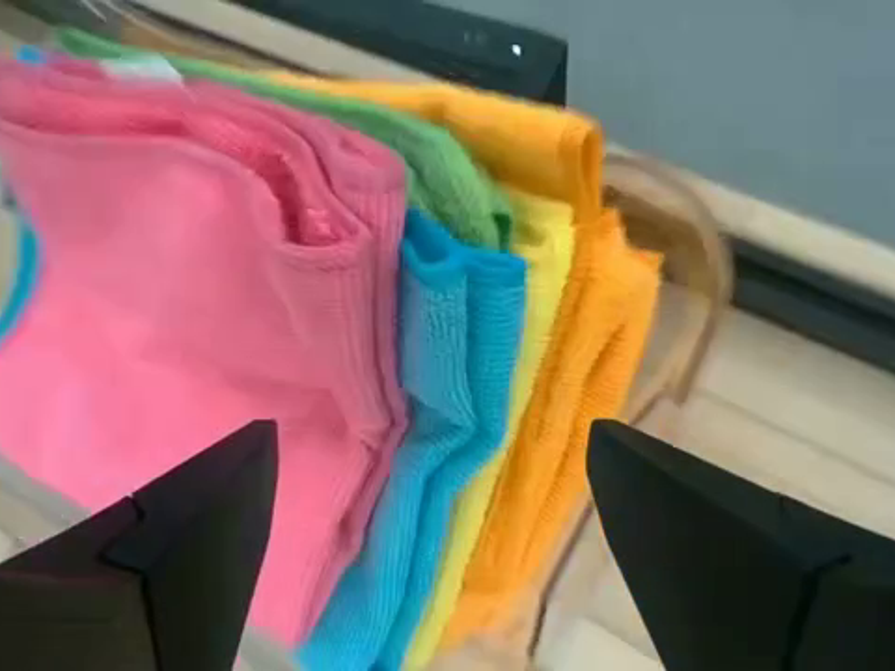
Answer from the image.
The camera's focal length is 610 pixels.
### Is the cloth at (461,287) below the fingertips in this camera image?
No.

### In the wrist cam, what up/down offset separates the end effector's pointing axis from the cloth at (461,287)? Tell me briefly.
0.017 meters up in the wrist view.

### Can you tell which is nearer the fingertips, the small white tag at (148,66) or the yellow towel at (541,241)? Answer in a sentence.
The yellow towel is the closer one.

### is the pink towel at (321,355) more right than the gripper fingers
no

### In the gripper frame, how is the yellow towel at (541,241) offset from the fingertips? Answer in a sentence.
The gripper should go 0.030 meters to the right, 0.024 meters up and 0.062 meters forward.

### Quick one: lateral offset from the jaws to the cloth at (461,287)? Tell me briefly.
0.007 meters to the right, roughly.

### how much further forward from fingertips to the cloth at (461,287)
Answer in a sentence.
It's 0.042 meters.

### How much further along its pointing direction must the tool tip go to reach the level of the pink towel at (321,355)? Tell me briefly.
Something like 0.048 meters.

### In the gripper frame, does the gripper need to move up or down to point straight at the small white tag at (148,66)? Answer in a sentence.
It's up in the gripper's frame.

